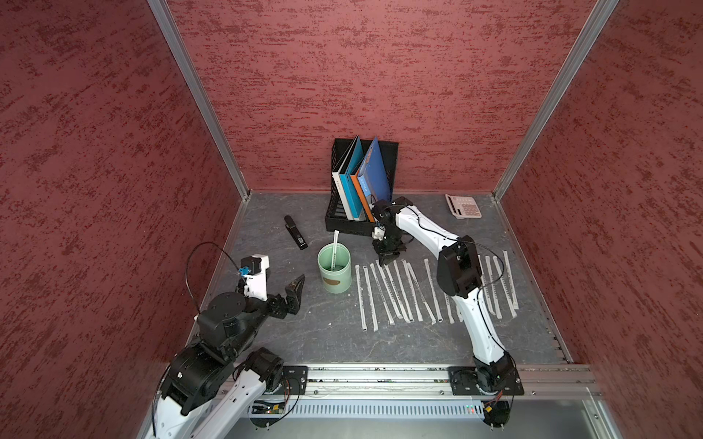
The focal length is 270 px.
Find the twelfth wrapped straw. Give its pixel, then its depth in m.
(505, 258), 1.011 m
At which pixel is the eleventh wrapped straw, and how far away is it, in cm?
(487, 260), 100.8 cm
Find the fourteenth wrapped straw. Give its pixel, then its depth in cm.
(369, 295), 91.8 cm
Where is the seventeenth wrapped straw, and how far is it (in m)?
(337, 233), 0.854 m
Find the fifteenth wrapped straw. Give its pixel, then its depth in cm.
(358, 271), 97.4 cm
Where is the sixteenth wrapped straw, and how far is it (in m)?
(384, 279), 0.959 m
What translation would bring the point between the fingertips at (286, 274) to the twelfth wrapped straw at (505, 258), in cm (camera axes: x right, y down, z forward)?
73.5, 1.8, 36.5
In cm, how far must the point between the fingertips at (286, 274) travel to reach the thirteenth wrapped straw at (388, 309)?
40.3
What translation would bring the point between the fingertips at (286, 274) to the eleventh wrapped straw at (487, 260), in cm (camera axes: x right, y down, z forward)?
66.5, 2.6, 36.2
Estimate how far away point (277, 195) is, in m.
1.221
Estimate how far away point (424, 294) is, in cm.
92.0
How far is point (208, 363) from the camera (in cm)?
43.7
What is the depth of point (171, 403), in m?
0.416
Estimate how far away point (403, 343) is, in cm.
82.6
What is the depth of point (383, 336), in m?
0.836
